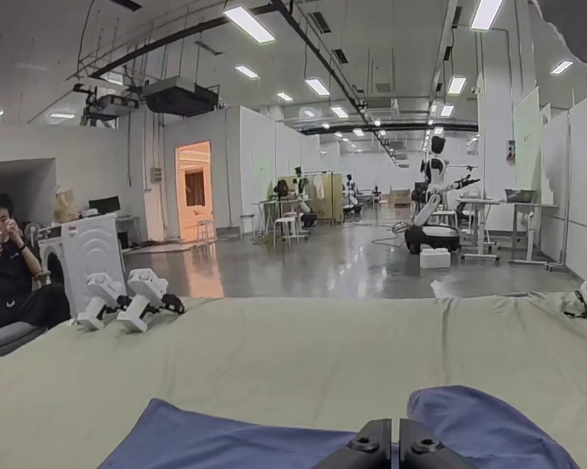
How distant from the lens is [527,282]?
2409mm

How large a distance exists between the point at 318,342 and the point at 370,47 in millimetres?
7751

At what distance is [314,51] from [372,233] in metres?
3.63

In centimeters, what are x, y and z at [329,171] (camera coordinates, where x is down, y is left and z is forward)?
(-144.7, -77.2, 740.6)

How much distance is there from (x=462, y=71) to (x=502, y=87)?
1393 mm

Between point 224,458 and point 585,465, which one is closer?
point 585,465

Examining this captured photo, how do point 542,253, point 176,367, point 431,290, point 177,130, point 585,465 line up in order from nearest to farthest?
point 585,465 < point 176,367 < point 431,290 < point 542,253 < point 177,130

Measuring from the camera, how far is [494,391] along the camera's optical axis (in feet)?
1.37

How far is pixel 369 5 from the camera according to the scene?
5536 millimetres

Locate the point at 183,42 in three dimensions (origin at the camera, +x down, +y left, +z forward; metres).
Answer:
(-4.118, 2.619, 6.299)

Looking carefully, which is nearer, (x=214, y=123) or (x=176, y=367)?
(x=176, y=367)

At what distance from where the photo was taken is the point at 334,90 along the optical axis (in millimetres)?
7612

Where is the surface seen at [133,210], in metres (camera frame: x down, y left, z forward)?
(-0.656, 3.769, 7.293)

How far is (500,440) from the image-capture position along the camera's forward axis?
0.30 m

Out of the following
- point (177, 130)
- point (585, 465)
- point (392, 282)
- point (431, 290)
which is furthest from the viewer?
point (177, 130)

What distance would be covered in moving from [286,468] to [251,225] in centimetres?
705.2

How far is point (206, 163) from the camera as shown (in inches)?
302.50

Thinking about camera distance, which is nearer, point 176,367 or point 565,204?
point 176,367

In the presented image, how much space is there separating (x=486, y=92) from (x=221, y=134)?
5581 mm

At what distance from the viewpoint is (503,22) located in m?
4.58

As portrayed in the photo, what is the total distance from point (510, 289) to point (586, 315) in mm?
2018

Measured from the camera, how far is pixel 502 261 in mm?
3218

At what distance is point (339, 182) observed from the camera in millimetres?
7168
